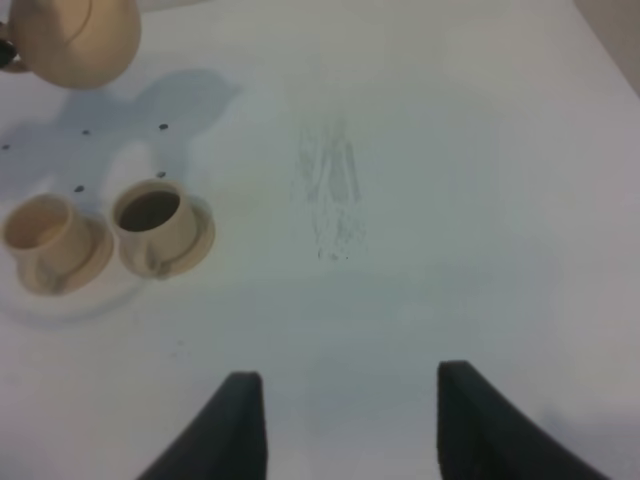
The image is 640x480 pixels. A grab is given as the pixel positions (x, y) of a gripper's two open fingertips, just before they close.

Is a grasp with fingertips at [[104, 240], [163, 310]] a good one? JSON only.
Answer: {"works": false, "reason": "slips"}

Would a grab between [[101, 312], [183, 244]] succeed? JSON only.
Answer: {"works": false, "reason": "finger_hits_object"}

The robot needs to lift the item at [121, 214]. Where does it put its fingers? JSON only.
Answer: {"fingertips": [[109, 262], [204, 203]]}

